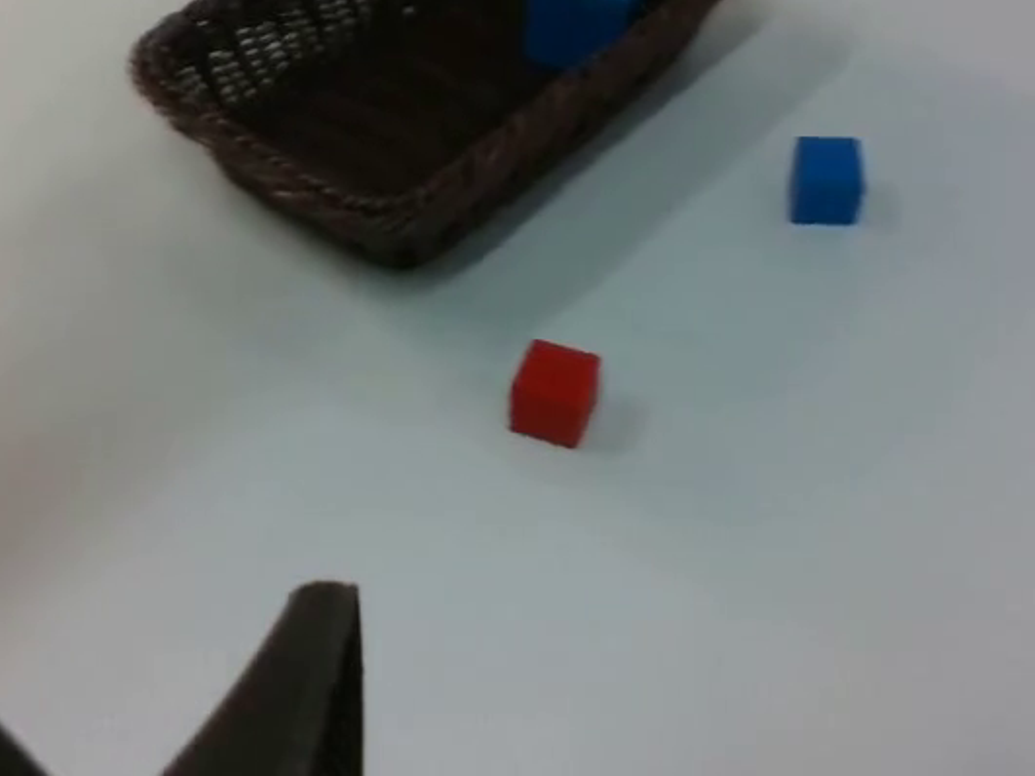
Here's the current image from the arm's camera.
Does the small red cube at (554, 392) surpass 1 cm in width?
=> yes
Estimate the distance between the camera and the basket at (279, 182). Give it in cm. A rough figure will do.
=> 50 cm
For my depth test, please say which of the small red cube at (554, 392) and the small dark blue cube at (823, 178) is the farther object.
=> the small dark blue cube
